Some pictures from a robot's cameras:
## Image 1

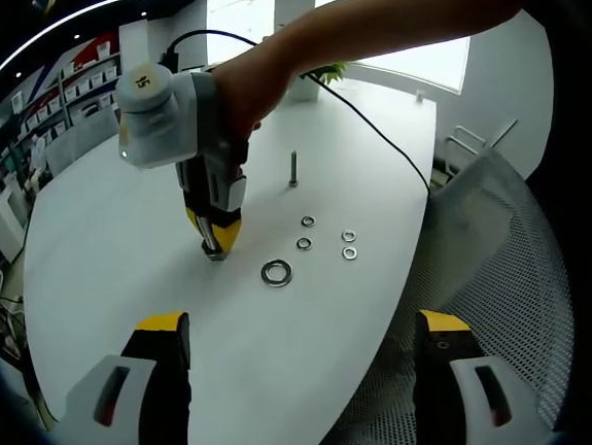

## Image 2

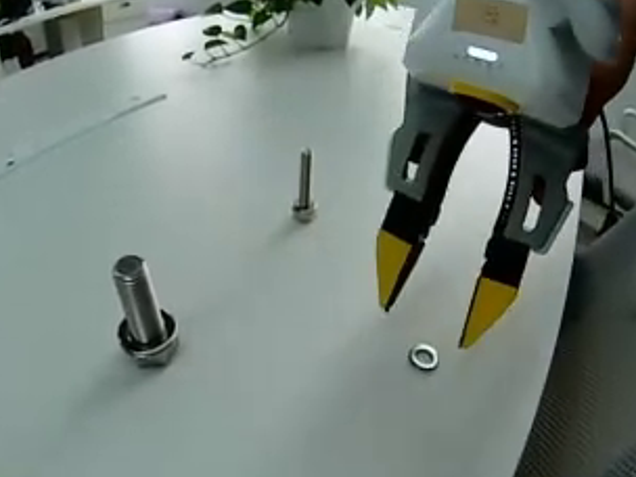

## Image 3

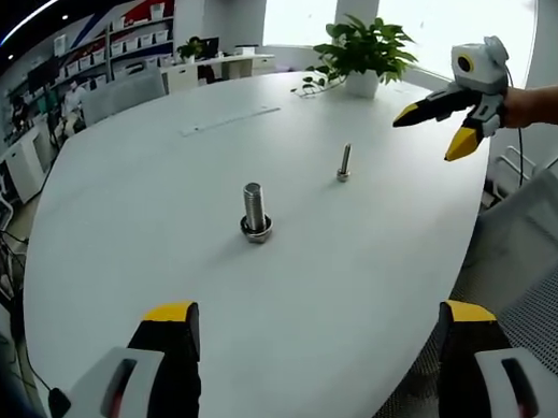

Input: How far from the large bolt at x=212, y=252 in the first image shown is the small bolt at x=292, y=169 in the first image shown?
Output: Approximately 18.2 cm.
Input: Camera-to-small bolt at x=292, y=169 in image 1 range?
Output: Maybe 33.8 cm.
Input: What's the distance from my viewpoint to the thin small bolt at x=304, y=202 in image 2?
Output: It's 34.9 cm away.
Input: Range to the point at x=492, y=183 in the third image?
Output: Estimated at 91.1 cm.
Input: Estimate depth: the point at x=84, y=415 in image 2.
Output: About 19.7 cm.
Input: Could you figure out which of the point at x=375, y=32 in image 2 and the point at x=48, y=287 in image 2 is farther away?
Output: The point at x=375, y=32 in image 2 sits farther back.
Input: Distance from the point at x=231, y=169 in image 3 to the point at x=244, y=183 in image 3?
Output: Approximately 4.9 cm.
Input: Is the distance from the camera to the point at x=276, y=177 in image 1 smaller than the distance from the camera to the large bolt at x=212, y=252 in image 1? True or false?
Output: false
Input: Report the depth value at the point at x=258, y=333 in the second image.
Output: I'd estimate 25.7 cm.
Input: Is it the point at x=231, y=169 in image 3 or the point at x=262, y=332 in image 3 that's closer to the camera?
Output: The nearer one is the point at x=262, y=332 in image 3.
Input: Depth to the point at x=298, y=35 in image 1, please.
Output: 12.1 cm.
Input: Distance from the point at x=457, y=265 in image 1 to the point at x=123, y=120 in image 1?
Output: My estimate is 33.3 cm.
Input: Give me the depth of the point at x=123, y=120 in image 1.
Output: Approximately 8.8 cm.
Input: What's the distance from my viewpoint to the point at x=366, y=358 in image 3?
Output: I'd estimate 14.8 cm.
